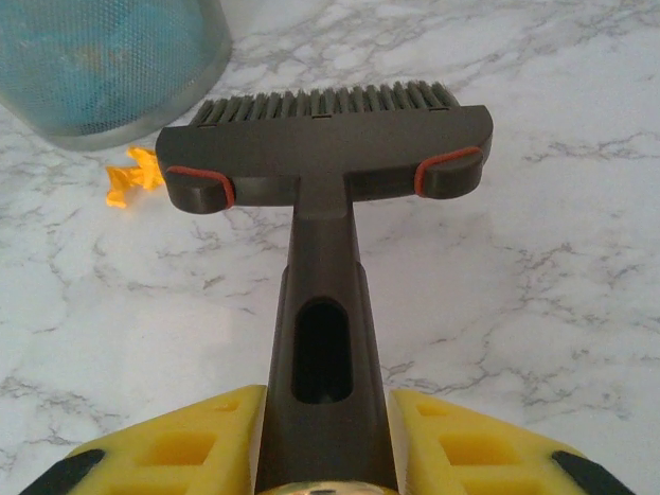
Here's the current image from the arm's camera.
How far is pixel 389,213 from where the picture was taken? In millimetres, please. Roughly 273 mm.
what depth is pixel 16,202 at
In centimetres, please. Roughly 34.9 cm.
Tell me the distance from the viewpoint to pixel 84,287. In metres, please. Roughly 0.290 m.
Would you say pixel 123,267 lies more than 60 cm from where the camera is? No.
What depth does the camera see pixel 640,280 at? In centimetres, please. Roughly 22.2 cm.
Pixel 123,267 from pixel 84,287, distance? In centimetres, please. Roughly 3.0 cm.
